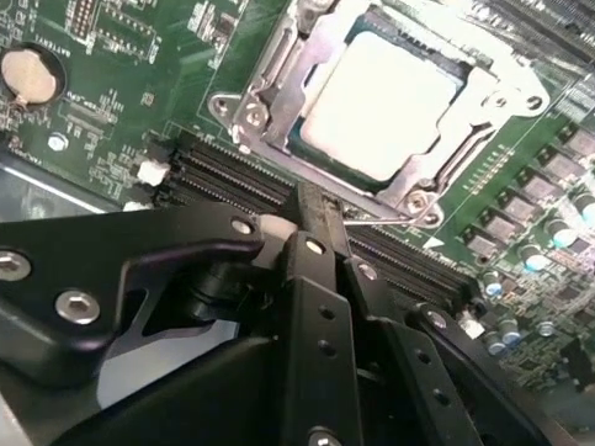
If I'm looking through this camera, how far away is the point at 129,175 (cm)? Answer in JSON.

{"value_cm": 20.2}

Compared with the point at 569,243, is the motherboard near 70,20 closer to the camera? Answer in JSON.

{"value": true}

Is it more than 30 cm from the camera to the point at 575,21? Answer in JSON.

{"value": false}

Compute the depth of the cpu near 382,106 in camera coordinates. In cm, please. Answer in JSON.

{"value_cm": 17.0}

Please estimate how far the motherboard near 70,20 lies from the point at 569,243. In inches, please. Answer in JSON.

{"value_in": 8.1}

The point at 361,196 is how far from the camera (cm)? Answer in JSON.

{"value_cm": 19.6}

